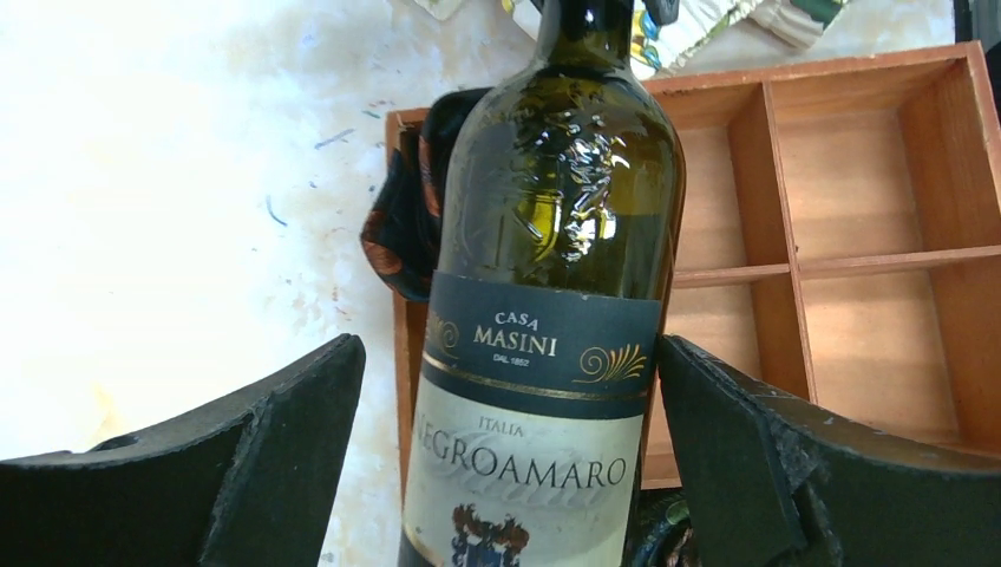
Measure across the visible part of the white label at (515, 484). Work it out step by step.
True span ≈ 5.8 cm
Endpoints: (408, 468), (629, 502)
Apparent span = √((629 - 408)² + (502 - 468)²) = 224 px
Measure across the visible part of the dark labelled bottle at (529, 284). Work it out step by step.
True span ≈ 6.1 cm
Endpoints: (436, 271), (664, 303)
Apparent span = √((664 - 436)² + (303 - 271)²) = 230 px
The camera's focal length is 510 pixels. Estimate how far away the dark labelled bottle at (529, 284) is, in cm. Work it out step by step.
Depth = focal length · true span / apparent span = 510 · 6.1 / 230 = 13.5 cm
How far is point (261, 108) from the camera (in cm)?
30.1
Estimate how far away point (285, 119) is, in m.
0.298
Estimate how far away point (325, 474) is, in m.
0.119
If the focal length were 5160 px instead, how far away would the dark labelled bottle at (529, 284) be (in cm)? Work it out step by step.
Depth = focal length · true span / apparent span = 5160 · 6.1 / 230 = 136.9 cm
